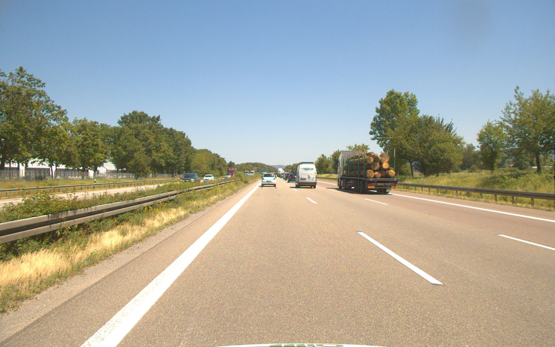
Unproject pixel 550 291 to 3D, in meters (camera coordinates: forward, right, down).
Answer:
(6.30, 3.62, 1.55)

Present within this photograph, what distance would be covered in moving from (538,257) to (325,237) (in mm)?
4546

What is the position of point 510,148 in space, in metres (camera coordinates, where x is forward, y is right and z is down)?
(35.87, 17.57, -1.64)

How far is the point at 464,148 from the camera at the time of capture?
53968 millimetres

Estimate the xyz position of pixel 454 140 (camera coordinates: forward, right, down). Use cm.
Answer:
(5414, 2000, -337)

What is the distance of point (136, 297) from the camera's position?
5685 mm

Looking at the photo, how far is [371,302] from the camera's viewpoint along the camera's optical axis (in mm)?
5586

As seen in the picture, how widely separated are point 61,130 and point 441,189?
60.9 metres

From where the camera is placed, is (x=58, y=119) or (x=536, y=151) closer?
(x=536, y=151)

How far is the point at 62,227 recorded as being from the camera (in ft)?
29.1

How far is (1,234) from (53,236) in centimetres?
180

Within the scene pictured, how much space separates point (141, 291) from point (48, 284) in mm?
1354

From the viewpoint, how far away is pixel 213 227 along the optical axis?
13.2m

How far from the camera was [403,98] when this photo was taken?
69367 mm

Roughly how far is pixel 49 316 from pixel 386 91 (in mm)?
72191

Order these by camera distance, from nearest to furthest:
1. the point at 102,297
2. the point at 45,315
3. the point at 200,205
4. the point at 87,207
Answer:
the point at 45,315 < the point at 102,297 < the point at 87,207 < the point at 200,205

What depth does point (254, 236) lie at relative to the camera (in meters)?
11.4

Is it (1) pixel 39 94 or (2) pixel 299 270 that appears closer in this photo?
(2) pixel 299 270

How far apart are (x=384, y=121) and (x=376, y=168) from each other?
36067mm

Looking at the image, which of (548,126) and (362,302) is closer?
(362,302)

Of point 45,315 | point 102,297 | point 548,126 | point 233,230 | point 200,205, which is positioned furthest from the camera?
point 548,126

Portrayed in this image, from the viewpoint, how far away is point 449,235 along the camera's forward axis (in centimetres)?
1197

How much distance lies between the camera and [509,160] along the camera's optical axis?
3744 cm
